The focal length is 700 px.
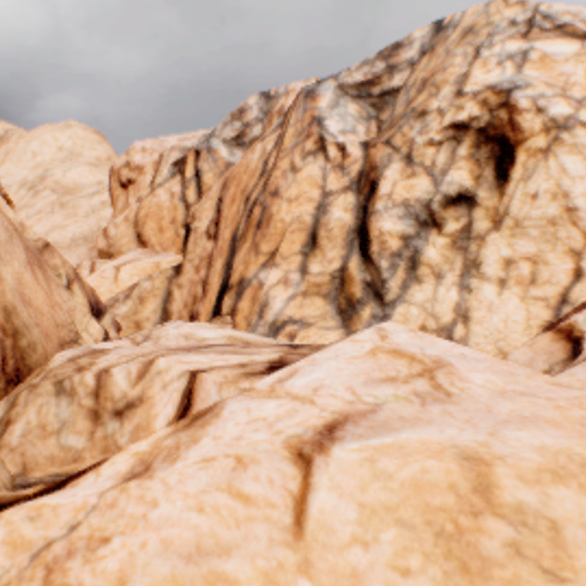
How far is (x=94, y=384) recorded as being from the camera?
878 cm

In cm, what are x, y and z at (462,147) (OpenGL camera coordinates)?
(441, 374, -1847)

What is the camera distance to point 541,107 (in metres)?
17.8

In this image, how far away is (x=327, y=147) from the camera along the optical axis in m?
21.3

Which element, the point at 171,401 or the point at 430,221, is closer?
the point at 171,401

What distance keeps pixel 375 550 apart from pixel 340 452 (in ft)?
2.95

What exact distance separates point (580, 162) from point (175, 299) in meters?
17.2

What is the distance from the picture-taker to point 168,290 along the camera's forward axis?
29450 mm

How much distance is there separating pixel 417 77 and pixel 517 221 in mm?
7209

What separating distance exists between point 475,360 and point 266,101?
1330 inches

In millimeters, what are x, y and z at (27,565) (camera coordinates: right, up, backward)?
(-2307, -2373, -5882)

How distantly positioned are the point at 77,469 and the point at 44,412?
141 cm

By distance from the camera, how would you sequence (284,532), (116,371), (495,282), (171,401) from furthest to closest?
(495,282), (116,371), (171,401), (284,532)

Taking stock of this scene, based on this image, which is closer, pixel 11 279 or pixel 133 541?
pixel 133 541

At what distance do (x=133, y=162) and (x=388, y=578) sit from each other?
4221cm

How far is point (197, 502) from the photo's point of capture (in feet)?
18.6

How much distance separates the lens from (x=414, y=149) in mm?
18905

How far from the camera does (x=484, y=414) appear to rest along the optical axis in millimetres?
6309

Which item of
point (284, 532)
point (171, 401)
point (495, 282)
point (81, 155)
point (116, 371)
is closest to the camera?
point (284, 532)

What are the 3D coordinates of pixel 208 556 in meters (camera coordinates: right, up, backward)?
(-0.66, -2.06, -5.31)

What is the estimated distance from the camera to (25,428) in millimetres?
9091

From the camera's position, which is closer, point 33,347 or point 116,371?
point 116,371

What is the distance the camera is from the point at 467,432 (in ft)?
19.8
